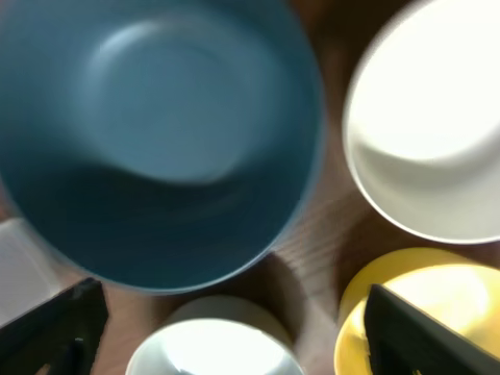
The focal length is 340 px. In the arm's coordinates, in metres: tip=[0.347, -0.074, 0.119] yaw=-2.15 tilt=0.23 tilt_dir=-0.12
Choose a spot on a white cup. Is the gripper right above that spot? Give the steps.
White cup: at (454, 123)
Where the gripper would land: (250, 202)
Offset right in the image ≈ 0.118 m
Offset up in the image ≈ 0.048 m
Image right, in the arm's axes = (cos(yaw), sin(yaw)) = (cos(-2.15), sin(-2.15)) = (-0.547, -0.837)
Image up, in the arm's axes = (-sin(yaw), cos(yaw)) = (0.837, -0.547)
Move = offset right × image right + offset up × image up = 0.118 × (-0.547, -0.837) + 0.048 × (0.837, -0.547) = (-0.024, -0.125) m
Goal = tip + move = (0.347, -0.074) + (-0.024, -0.125) = (0.323, -0.199) m
Length of the move = √((-0.024)² + (-0.125)²) = 0.127 m
Lined up (within 0.02 m)? 0.127 ≥ 0.02, so no
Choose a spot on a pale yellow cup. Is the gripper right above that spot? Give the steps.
Pale yellow cup: at (479, 300)
Where the gripper would land: (250, 202)
Offset right in the image ≈ 0.150 m
Offset up in the image ≈ -0.065 m
Image right, in the arm's axes = (cos(yaw), sin(yaw)) = (cos(-2.15), sin(-2.15)) = (-0.547, -0.837)
Image up, in the arm's axes = (-sin(yaw), cos(yaw)) = (0.837, -0.547)
Move = offset right × image right + offset up × image up = 0.150 × (-0.547, -0.837) + (-0.065) × (0.837, -0.547) = (-0.136, -0.090) m
Goal = tip + move = (0.347, -0.074) + (-0.136, -0.090) = (0.211, -0.164) m
Length of the move = √((-0.136)² + (-0.090)²) = 0.163 m
Lined up (within 0.02 m)? 0.163 ≥ 0.02, so no
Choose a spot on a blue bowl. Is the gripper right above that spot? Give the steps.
Blue bowl: at (148, 98)
Where the gripper would land: (250, 202)
Offset right in the image ≈ -0.066 m
Offset up in the image ≈ 0.062 m
Image right, in the arm's axes = (cos(yaw), sin(yaw)) = (cos(-2.15), sin(-2.15)) = (-0.547, -0.837)
Image up, in the arm's axes = (-sin(yaw), cos(yaw)) = (0.837, -0.547)
Move = offset right × image right + offset up × image up = -0.066 × (-0.547, -0.837) + 0.062 × (0.837, -0.547) = (0.088, 0.021) m
Goal = tip + move = (0.347, -0.074) + (0.088, 0.021) = (0.435, -0.053) m
Length of the move = √(0.088² + 0.021²) = 0.090 m
Lined up (within 0.02 m)? 0.090 ≥ 0.02, so no
